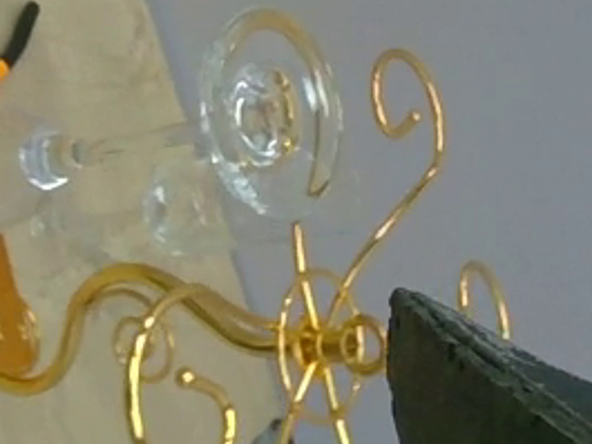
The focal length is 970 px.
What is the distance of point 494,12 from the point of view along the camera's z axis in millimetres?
652

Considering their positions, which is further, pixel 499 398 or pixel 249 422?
pixel 249 422

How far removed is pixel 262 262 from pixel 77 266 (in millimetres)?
193

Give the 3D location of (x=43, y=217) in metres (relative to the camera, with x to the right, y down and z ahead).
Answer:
(-0.179, -0.003, 0.670)

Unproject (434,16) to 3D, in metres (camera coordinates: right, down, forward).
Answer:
(0.092, -0.141, 0.675)

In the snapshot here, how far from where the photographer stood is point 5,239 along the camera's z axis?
0.638m

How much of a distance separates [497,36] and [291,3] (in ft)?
0.512

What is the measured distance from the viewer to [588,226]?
67.8 centimetres

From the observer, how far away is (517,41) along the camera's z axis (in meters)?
0.653

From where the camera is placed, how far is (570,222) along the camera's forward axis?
683 mm

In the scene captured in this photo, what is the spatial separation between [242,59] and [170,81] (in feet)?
1.634

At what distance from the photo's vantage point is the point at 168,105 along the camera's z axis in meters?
0.793

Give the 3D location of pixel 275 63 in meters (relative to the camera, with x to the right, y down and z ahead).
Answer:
(-0.007, -0.052, 0.318)

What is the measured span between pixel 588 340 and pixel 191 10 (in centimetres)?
38.3

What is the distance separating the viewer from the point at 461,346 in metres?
0.123

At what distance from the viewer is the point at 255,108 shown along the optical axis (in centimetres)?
31.1

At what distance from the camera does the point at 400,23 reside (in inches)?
27.08

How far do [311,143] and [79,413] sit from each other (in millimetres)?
430

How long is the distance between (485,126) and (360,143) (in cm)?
9.9
